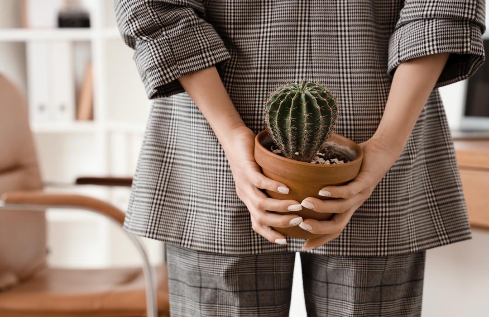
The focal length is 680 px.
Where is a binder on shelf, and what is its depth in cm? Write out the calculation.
Location: (50, 81)
Edge pixels: (49, 42), (53, 121)
Size in pixels = √((53 - 49)² + (121 - 42)²) = 79 px
True size ≈ 29.4 cm
Depth = focal length · true size / size in pixels = 680 · 29.4 / 79 = 253.1 cm
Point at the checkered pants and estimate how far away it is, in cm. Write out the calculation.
Location: (274, 283)
Edge pixels: (170, 281), (422, 285)
Size in pixels = √((422 - 170)² + (285 - 281)²) = 252 px
True size ≈ 39.6 cm
Depth = focal length · true size / size in pixels = 680 · 39.6 / 252 = 106.9 cm
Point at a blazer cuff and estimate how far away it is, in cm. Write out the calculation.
Location: (177, 57)
Edge pixels: (141, 77), (220, 37)
Size in pixels = √((220 - 141)² + (77 - 37)²) = 89 px
True size ≈ 13.1 cm
Depth = focal length · true size / size in pixels = 680 · 13.1 / 89 = 100.1 cm
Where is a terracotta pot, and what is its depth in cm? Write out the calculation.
Location: (304, 178)
Edge pixels: (263, 174), (354, 177)
Size in pixels = √((354 - 263)² + (177 - 174)²) = 91 px
True size ≈ 11.9 cm
Depth = focal length · true size / size in pixels = 680 · 11.9 / 91 = 88.9 cm
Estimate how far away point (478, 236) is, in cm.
164.5
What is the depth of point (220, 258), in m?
1.042
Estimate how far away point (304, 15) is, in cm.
103.8
